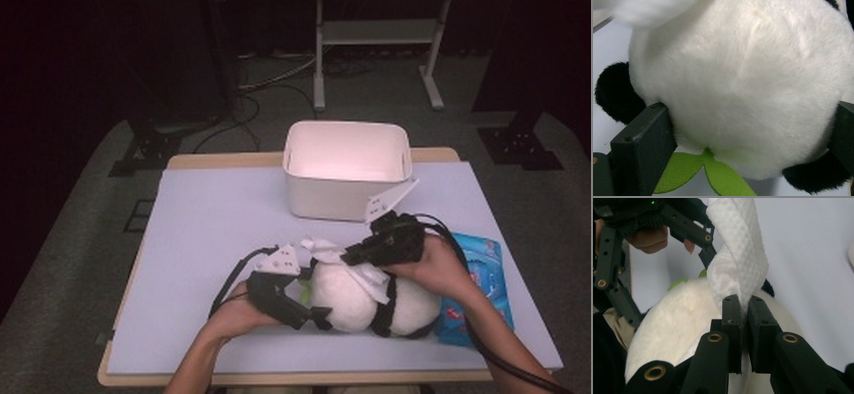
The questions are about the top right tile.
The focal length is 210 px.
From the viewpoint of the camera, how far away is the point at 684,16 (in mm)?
78

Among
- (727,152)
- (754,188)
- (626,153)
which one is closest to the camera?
(626,153)

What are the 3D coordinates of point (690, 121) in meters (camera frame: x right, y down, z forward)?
(-0.014, 0.010, 0.089)

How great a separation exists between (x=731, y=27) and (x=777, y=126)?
4.0cm

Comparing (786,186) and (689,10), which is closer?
(689,10)

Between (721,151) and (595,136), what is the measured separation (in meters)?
0.148

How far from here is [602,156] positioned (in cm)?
6.6

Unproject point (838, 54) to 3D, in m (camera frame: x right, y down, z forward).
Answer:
(0.048, -0.018, 0.084)

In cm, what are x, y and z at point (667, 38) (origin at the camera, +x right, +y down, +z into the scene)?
(-2.1, -2.2, 8.0)

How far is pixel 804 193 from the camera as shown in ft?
0.565

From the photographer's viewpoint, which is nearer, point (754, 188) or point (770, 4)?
point (770, 4)

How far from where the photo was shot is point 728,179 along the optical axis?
8.4cm

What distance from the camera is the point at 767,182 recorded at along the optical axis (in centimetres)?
17.6

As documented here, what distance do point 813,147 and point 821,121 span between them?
11 millimetres

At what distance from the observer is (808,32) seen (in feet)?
0.259

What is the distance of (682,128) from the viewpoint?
0.092 m

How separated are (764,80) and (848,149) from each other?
0.043 meters

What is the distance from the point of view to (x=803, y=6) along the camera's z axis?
0.264 ft

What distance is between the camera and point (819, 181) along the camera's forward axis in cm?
9.0

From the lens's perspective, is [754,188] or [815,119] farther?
[754,188]

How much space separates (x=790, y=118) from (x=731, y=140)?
2.5cm

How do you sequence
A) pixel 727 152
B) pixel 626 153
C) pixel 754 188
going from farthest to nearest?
pixel 754 188
pixel 727 152
pixel 626 153
